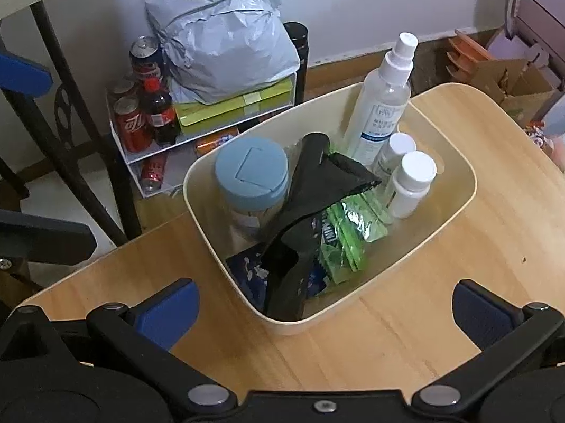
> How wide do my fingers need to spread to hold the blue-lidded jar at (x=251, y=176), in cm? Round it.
5 cm
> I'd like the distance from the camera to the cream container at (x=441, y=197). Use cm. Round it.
33 cm
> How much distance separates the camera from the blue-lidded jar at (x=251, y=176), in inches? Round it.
10 in
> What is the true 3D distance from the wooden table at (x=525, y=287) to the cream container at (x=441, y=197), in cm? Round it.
12 cm
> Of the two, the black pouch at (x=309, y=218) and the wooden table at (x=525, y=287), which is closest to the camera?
the black pouch
